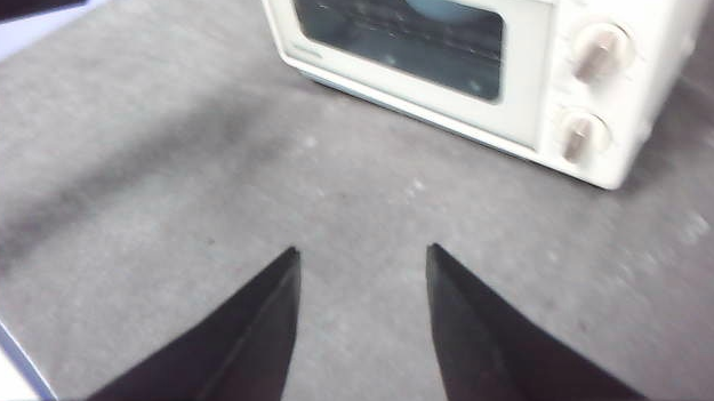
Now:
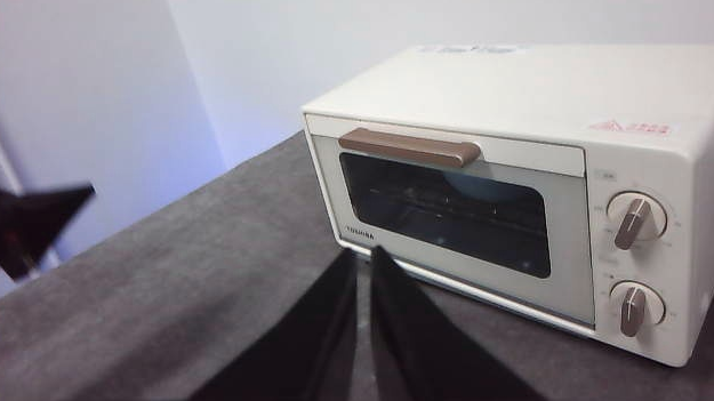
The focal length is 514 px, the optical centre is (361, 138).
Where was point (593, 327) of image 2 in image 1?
[535, 151]
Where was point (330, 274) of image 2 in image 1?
on the gripper
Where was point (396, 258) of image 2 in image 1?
[344, 78]
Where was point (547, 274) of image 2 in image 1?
[498, 99]
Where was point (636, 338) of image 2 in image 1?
[576, 163]
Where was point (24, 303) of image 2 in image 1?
out of view
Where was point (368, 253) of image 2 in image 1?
[316, 72]
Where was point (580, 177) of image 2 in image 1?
[551, 4]
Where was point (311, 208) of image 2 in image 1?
[253, 19]
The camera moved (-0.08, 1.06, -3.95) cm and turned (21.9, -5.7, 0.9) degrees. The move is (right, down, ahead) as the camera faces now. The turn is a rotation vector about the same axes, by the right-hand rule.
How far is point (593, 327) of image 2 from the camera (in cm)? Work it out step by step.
Same point in image 1: (535, 151)
Lens distortion: small
Corrected for the turn = (535, 151) rotated by (-21.9, 5.7, -0.9) degrees = (616, 362)
Shift in y = 362 − 327 = 35 px
Pixels from centre = 362 − 138 = 224 px
Depth = (focal length × move down − pixels from centre × move ahead) / shift = (514 × 1.06 − 224 × (-3.95)) / 35 = (544.84 − (-884.8)) / 35 = 1429.64 / 35 = 40.8 cm
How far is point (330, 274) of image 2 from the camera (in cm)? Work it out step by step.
Same point in image 1: it moves with the camera, so can't triangulate
Depth ≈ 10.5 cm
